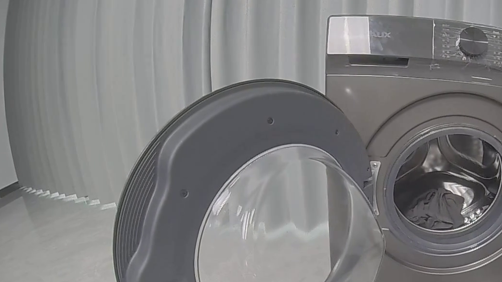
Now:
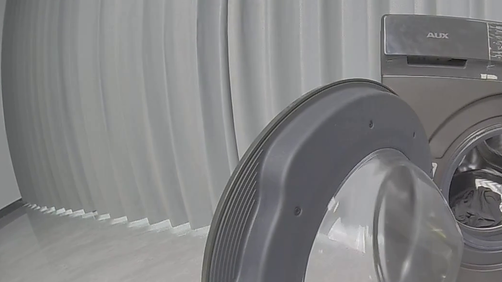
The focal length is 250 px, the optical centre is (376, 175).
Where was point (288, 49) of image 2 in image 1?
[266, 47]
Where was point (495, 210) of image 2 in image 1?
[455, 213]
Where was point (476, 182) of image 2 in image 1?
[444, 184]
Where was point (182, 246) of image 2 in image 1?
hidden
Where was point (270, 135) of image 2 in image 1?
[170, 126]
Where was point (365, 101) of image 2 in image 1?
[263, 99]
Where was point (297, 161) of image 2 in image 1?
[182, 152]
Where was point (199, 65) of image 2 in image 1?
[183, 60]
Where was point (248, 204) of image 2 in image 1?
[147, 185]
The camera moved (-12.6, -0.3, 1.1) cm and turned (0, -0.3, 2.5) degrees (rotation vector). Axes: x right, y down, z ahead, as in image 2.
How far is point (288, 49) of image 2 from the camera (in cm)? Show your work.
In image 1: (266, 47)
Lens distortion: too large to triangulate
Estimated depth ≈ 95.3 cm
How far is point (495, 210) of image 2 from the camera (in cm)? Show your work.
In image 1: (455, 213)
Lens distortion: too large to triangulate
Estimated depth ≈ 77.4 cm
